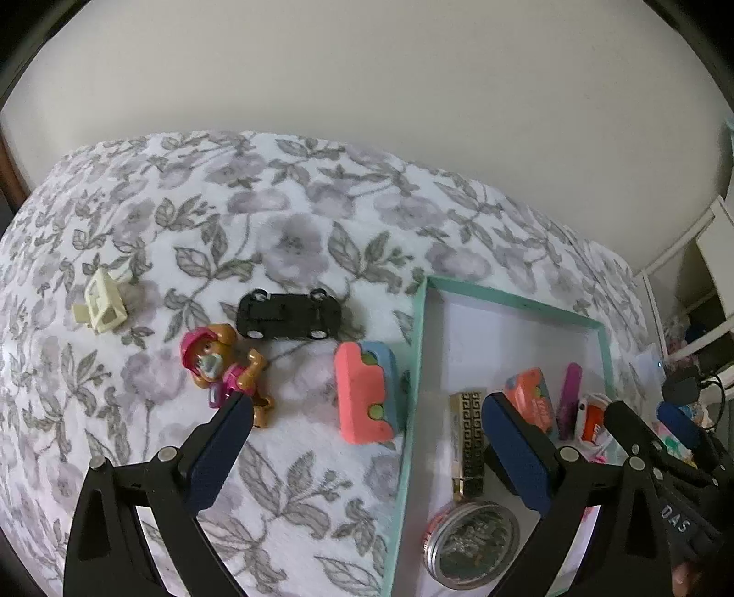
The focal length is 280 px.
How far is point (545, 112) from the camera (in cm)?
22.8
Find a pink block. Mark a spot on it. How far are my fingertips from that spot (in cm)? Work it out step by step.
Where the fingertips would meet: pixel (365, 389), depth ~ 13.1 cm
Pink block: pixel (365, 395), depth ~ 17.8 cm
Ahead = object depth - fingertip depth = 17.8 - 13.1 = 4.7 cm
Right of the fingertips ~ 0.0 cm
Down from the fingertips ~ 1.7 cm
Distance = sqrt(ahead**2 + right**2 + down**2) = sqrt(4.7**2 + 0.0**2 + 1.7**2) = 5.0 cm
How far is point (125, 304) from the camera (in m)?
0.19
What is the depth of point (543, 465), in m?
0.06
